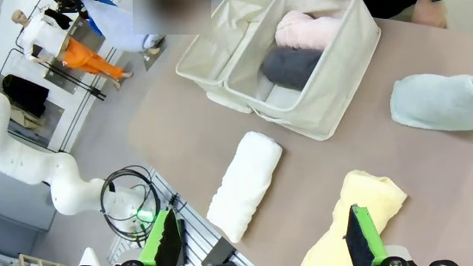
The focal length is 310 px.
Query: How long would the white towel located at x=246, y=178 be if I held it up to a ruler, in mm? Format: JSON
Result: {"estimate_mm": 212}
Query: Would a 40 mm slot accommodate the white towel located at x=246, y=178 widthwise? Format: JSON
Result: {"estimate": false}
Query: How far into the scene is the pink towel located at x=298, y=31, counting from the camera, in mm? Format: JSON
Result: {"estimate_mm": 621}
